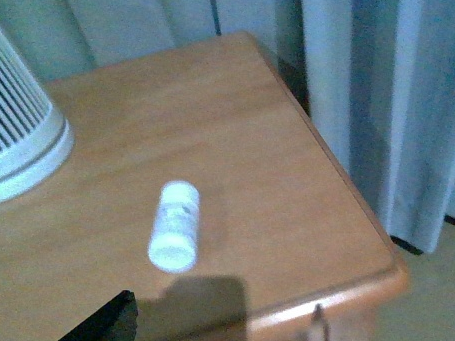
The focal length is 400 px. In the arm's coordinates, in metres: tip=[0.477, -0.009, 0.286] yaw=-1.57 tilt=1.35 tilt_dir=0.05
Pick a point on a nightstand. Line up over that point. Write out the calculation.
Nightstand: pixel (252, 142)
Where the gripper would land: below the picture
Offset right in the picture: about -0.039 m
Offset up in the picture: about 0.251 m
Picture right, in the arm's axes = (cos(yaw), sin(yaw)) = (cos(-1.57), sin(-1.57)) = (0.001, -1.000)
Picture up, in the arm's axes = (-sin(yaw), cos(yaw)) = (1.000, 0.001)
Move = offset right * picture right + offset up * picture up = -0.039 * (0.001, -1.000) + 0.251 * (1.000, 0.001) = (0.251, 0.039) m
Target = tip + move = (0.477, -0.009) + (0.251, 0.039) = (0.728, 0.030) m
Length of the move = sqrt(0.251^2 + 0.039^2) = 0.254 m
Lined up already (within 0.02 m)? 0.254 >= 0.02, so no
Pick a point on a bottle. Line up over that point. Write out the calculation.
Bottle: pixel (174, 225)
Where the gripper would land: below the picture
Offset right in the picture: about -0.081 m
Offset up in the picture: about 0.126 m
Picture right, in the arm's axes = (cos(yaw), sin(yaw)) = (cos(-1.57), sin(-1.57)) = (0.001, -1.000)
Picture up, in the arm's axes = (-sin(yaw), cos(yaw)) = (1.000, 0.001)
Move = offset right * picture right + offset up * picture up = -0.081 * (0.001, -1.000) + 0.126 * (1.000, 0.001) = (0.126, 0.081) m
Target = tip + move = (0.477, -0.009) + (0.126, 0.081) = (0.603, 0.072) m
Length of the move = sqrt(0.126^2 + 0.081^2) = 0.150 m
Lined up already (within 0.02 m)? 0.150 >= 0.02, so no
